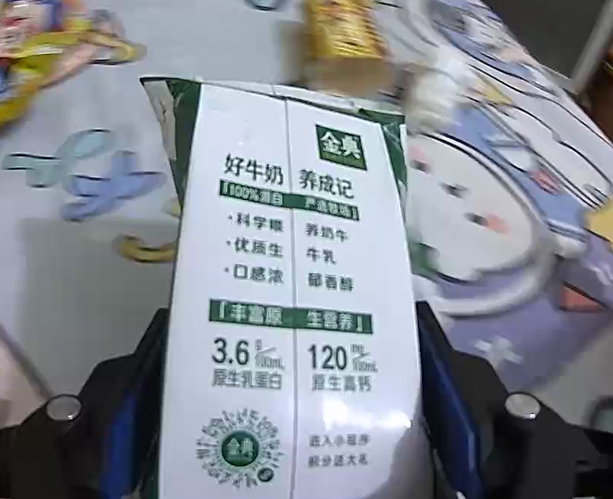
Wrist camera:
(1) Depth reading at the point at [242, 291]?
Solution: The depth at the point at [242, 291] is 0.088 m.
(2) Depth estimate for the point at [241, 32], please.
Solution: From the viewpoint of this photo, the point at [241, 32] is 0.358 m away.
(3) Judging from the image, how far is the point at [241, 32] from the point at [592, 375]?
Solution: The point at [592, 375] lies at a distance from the point at [241, 32] of about 0.358 m.
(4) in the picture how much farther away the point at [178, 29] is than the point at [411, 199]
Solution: Relative to the camera, the point at [178, 29] is deeper than the point at [411, 199] by 0.078 m.
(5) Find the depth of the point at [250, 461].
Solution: The camera is separated from the point at [250, 461] by 0.075 m.
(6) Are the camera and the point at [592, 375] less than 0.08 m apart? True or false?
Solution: False.
